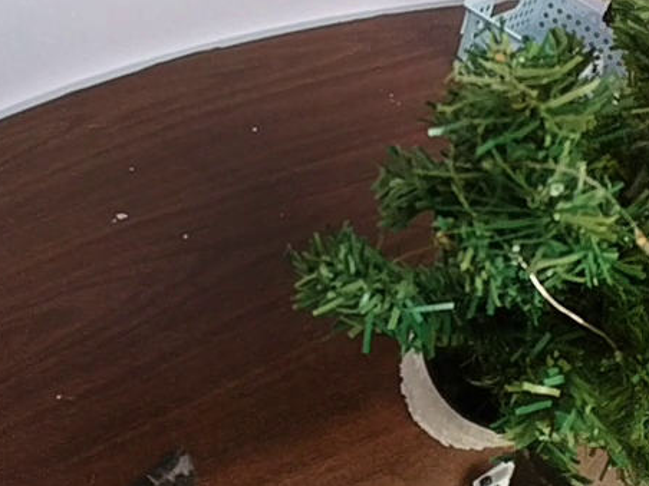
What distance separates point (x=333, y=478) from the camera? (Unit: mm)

259 mm

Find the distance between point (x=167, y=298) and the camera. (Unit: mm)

311 mm

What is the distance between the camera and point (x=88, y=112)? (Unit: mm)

403 mm

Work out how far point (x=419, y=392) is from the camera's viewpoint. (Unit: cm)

25 cm

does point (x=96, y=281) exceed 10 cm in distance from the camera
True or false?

True

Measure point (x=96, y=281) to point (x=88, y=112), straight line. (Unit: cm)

18 cm

